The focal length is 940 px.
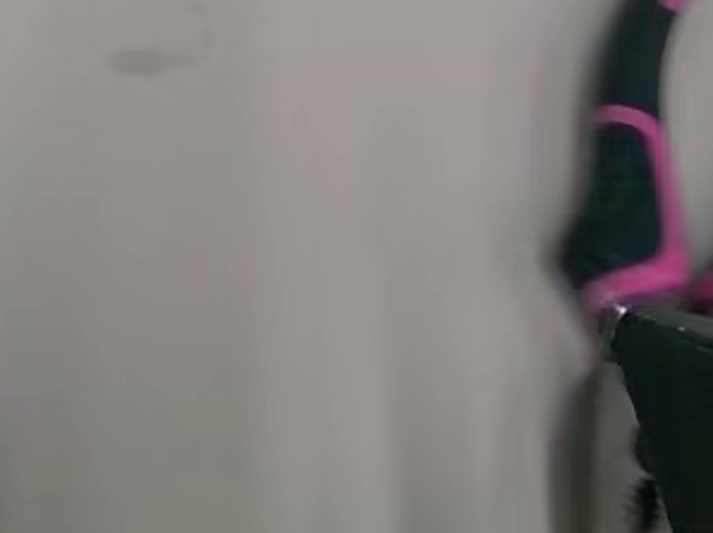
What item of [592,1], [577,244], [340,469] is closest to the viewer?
[340,469]

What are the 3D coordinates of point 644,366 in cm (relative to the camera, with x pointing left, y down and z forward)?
(-2.9, 1.0, 10.2)

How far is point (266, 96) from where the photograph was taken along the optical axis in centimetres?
20.6

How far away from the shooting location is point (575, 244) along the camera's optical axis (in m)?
0.195

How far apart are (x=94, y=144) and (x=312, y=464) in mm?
80

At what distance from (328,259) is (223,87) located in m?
0.046

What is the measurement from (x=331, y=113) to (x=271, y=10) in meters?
0.030

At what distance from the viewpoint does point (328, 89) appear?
208mm

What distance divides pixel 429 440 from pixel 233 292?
4.6cm

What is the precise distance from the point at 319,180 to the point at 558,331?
56 mm

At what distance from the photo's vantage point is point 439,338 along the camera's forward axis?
18.8 cm

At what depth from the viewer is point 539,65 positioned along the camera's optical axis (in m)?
0.217

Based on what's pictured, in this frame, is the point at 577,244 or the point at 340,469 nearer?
the point at 340,469

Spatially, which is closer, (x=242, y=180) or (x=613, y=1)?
(x=242, y=180)

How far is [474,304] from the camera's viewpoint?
192mm

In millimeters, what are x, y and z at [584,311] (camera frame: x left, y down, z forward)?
(-44, 9, 192)

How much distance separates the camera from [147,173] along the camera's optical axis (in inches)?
7.60

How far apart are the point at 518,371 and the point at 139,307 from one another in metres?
0.073

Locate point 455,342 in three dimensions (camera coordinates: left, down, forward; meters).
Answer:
(-0.019, 0.015, 0.188)

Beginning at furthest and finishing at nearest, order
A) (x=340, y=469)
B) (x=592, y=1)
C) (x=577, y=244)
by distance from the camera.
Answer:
(x=592, y=1)
(x=577, y=244)
(x=340, y=469)

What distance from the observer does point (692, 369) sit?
0.092m

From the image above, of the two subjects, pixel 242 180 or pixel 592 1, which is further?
pixel 592 1

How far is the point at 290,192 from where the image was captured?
19.6 centimetres
